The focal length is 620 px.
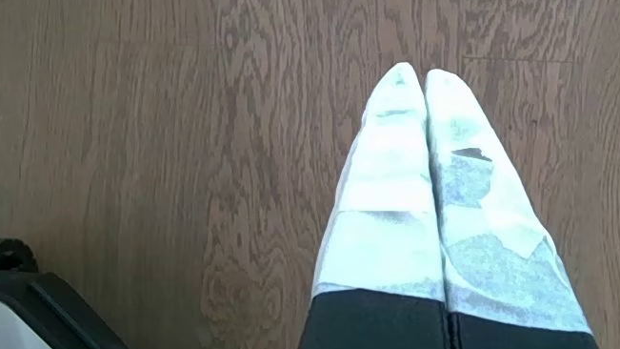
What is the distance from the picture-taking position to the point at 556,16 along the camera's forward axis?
0.630 m

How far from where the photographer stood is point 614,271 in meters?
0.630

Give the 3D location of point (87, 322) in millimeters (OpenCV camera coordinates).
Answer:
(-167, 110, 489)

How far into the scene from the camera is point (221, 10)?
655 mm

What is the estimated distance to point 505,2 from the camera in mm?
634

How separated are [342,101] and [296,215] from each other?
0.420ft

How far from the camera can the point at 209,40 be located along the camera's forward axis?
2.152 feet

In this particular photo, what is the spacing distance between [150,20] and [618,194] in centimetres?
53.2

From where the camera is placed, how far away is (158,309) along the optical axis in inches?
26.03

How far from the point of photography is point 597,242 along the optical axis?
630 millimetres

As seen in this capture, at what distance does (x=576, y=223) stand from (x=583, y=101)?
0.130 metres

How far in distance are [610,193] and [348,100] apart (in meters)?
0.295

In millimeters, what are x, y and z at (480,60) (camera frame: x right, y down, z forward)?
(183, -122, 636)

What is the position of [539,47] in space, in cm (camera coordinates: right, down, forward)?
(24.7, -13.6, 63.1)

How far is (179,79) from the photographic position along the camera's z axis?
25.91 inches

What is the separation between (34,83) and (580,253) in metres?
0.602

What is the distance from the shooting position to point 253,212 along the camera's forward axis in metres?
0.654

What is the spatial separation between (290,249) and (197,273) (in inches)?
3.91
